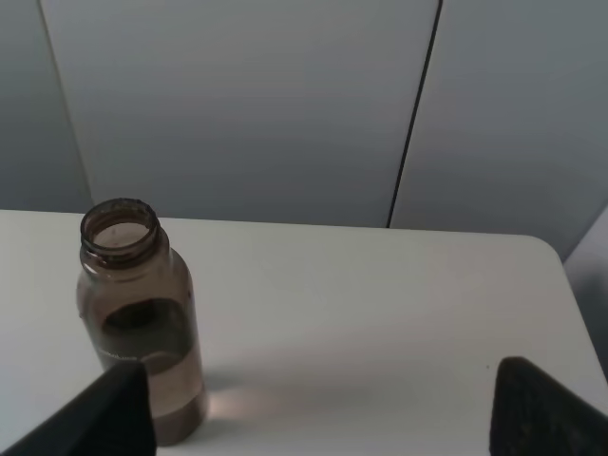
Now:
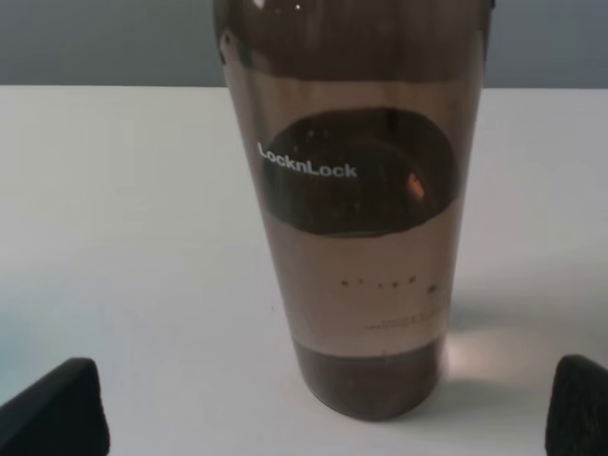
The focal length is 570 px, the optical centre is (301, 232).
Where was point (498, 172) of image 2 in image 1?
[254, 284]
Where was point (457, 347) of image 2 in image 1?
[217, 399]
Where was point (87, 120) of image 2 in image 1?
out of view
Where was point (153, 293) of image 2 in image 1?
[34, 376]
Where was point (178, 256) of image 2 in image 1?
[50, 349]
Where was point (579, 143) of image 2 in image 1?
[301, 264]
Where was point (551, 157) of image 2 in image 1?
[285, 274]
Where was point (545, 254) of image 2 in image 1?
[270, 339]
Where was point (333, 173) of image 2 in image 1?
[131, 356]
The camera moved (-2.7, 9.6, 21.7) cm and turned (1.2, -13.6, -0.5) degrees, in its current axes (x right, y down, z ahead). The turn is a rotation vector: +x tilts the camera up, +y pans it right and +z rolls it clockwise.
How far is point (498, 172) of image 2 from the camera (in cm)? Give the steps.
Same point in image 1: (254, 284)
Lens distortion: small
With the camera's turn undone = (254, 284) rotated by (-1.2, 13.6, 0.5) degrees = (390, 297)
Disparity in y = 297 - 172 = 125 px
Pixels from centre = 297 - 232 = 65 px
Depth = (focal length × move down - pixels from centre × move ahead) / disparity = (570 × 9.6 - 65 × 21.7) / 125 = (5472 - 1410.5) / 125 = 4061.5 / 125 = 32.5 cm
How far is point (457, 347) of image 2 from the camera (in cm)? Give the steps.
Same point in image 1: (217, 399)
Lens distortion: small
With the camera's turn undone = (217, 399) rotated by (-1.2, 13.6, 0.5) degrees = (351, 411)
Disparity in x = 351 - 457 = -106 px
Pixels from centre = 351 - 301 = 50 px
Depth = (focal length × move right - pixels from centre × move ahead) / disparity = (570 × (-2.7) - 50 × 21.7) / (-106) = (-1539 - 1085) / (-106) = -2624 / (-106) = 24.8 cm
